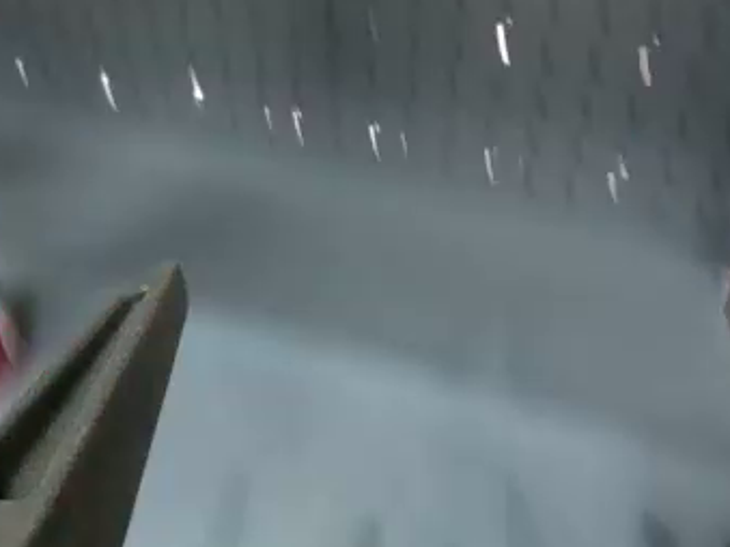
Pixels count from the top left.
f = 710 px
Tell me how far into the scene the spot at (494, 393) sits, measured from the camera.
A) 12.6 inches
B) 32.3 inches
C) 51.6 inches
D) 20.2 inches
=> A) 12.6 inches
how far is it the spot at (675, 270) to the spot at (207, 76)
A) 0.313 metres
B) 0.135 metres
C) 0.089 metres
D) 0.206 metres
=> A) 0.313 metres
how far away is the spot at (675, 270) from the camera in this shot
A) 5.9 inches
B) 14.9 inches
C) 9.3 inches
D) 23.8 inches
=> B) 14.9 inches
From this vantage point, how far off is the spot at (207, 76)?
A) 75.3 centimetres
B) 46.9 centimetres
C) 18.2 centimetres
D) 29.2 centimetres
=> B) 46.9 centimetres
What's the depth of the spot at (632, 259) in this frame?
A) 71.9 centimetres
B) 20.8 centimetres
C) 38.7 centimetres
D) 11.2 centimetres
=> C) 38.7 centimetres
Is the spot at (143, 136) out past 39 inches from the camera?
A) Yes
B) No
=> B) No
